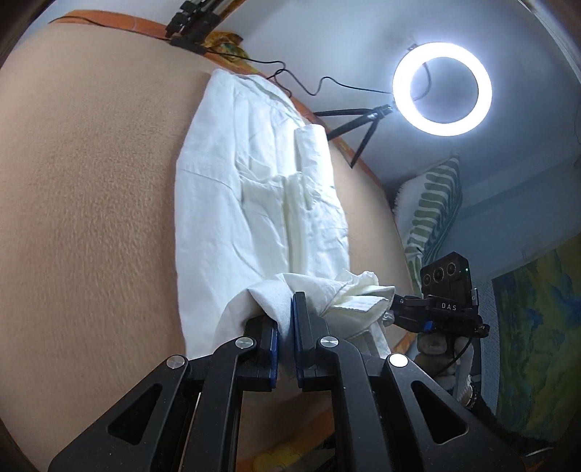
[request] Tell me the distance between the camera and the spot at (349,138). Answer in mm. A rough figure will do.
[reply] 652
[request] How do the spot at (282,326) and the spot at (328,201) compare, which is closer to the camera?
[reply] spot at (282,326)
[request] how far is the spot at (309,325) from the spot at (304,305) in real life
Answer in mm. A rough figure will do.
[reply] 16
